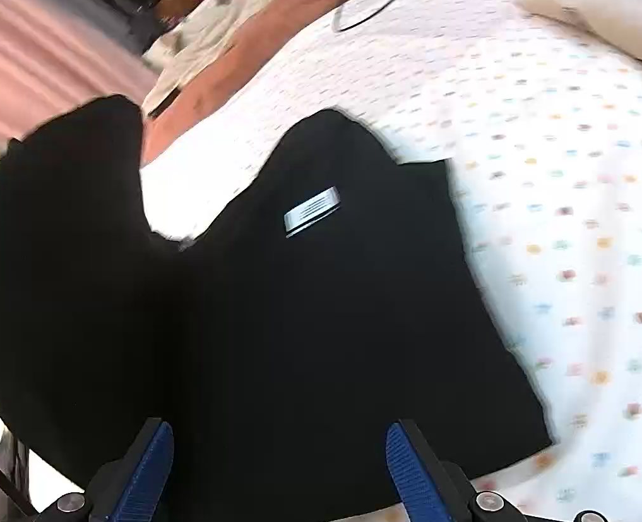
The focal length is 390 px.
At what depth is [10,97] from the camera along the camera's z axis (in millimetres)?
1248

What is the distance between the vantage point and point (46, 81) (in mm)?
1270

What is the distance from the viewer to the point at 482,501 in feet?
0.227

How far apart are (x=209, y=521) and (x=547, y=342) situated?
0.267 meters

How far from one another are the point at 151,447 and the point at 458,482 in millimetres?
75

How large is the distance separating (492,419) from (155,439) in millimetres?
171

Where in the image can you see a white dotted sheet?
[630,275]

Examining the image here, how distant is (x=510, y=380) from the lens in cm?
19.5

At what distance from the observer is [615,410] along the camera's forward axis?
16.7 cm

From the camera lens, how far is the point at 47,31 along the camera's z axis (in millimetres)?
1201

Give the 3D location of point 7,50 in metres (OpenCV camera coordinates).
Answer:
(-1.208, -0.946, 1.101)

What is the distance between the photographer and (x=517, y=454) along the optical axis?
175 millimetres

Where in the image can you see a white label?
(313, 209)

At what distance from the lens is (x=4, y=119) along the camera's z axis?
130.1cm

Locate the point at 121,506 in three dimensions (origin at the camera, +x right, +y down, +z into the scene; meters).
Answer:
(-0.040, 0.049, 0.063)
